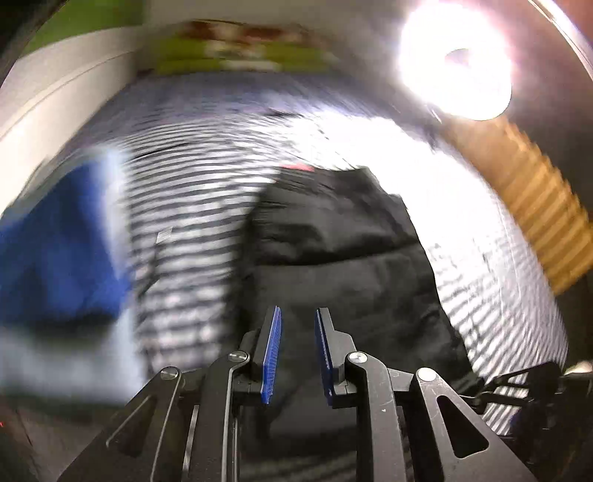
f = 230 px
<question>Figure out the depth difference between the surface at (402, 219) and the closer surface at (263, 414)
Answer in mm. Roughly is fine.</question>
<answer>149 millimetres</answer>
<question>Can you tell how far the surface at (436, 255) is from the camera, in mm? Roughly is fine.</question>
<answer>342 millimetres</answer>
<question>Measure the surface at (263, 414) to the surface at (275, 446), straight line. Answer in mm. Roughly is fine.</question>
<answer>36 millimetres</answer>
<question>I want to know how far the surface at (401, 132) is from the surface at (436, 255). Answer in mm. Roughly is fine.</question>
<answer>501 millimetres</answer>
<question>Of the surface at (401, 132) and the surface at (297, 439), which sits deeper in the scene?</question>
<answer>the surface at (401, 132)</answer>
